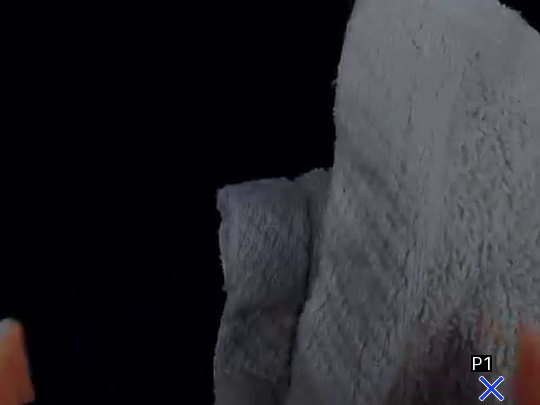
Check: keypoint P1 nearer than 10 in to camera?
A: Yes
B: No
A
